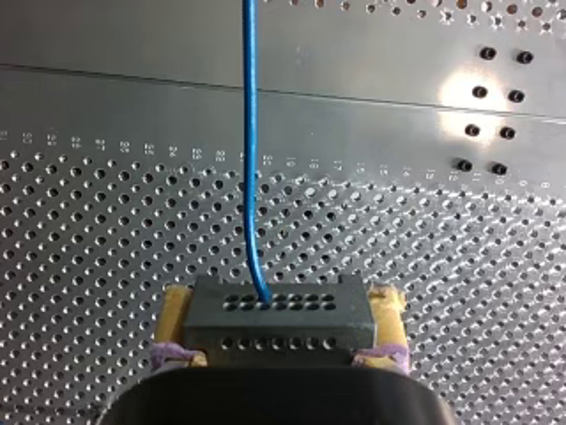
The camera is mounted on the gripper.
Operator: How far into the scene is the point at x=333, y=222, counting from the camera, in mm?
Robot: approximately 475 millimetres
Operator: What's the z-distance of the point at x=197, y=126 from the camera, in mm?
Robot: approximately 447 millimetres
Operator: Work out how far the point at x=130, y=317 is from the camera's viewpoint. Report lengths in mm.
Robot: approximately 492 millimetres
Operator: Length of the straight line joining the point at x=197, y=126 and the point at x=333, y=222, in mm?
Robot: approximately 145 millimetres
